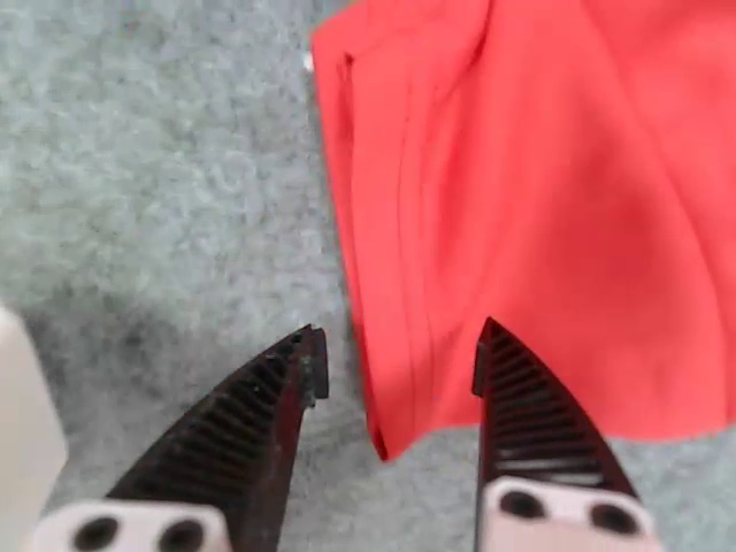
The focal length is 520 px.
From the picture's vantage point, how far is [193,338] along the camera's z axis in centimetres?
13.7

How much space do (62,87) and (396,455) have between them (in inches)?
4.93

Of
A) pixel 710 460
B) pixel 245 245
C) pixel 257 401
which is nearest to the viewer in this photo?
pixel 257 401

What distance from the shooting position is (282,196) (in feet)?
0.405

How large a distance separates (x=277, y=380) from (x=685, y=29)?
11.9cm

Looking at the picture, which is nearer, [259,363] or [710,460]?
[259,363]

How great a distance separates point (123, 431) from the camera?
0.486ft

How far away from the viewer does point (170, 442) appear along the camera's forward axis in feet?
0.300

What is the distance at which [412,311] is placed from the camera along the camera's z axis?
5.45 inches

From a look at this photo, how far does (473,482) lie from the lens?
180 millimetres

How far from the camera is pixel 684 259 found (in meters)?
0.134

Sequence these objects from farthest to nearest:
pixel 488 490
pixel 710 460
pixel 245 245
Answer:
pixel 710 460 → pixel 245 245 → pixel 488 490

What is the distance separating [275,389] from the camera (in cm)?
11.1

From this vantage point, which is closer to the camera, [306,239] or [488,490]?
[488,490]

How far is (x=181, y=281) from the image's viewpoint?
12.9 centimetres

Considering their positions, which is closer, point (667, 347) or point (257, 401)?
point (257, 401)

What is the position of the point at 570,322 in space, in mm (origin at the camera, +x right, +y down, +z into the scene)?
(58, 15, 145)

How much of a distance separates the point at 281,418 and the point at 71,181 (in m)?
0.069

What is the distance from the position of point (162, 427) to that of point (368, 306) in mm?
70

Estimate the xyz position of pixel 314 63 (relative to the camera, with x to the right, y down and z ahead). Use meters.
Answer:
(-0.010, -0.044, 0.111)

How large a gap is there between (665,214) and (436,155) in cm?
5.9

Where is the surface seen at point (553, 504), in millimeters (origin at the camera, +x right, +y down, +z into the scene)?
(28, 34, 76)

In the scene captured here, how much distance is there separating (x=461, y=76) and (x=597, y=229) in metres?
0.054
